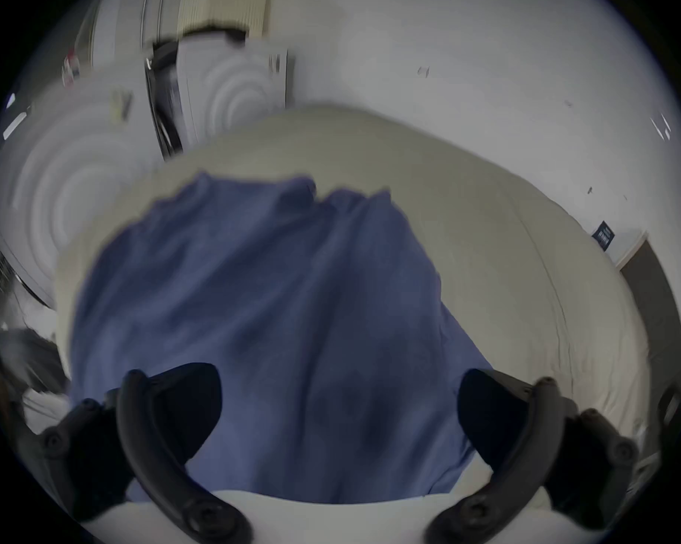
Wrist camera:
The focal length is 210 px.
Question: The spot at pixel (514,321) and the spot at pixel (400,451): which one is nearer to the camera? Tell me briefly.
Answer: I'd say the spot at pixel (400,451).

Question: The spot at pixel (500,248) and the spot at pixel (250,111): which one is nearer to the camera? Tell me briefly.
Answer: I'd say the spot at pixel (500,248).

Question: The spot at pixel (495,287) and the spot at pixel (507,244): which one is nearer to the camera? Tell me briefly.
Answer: I'd say the spot at pixel (495,287).

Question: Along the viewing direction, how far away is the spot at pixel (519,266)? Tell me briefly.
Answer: About 224 mm from the camera.

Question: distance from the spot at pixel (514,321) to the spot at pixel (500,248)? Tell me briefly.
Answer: It's about 114 mm.

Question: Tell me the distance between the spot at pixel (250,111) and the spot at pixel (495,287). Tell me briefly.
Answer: Looks like 948 mm.

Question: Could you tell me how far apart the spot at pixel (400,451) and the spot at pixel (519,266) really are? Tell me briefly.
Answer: Looks like 272 mm.

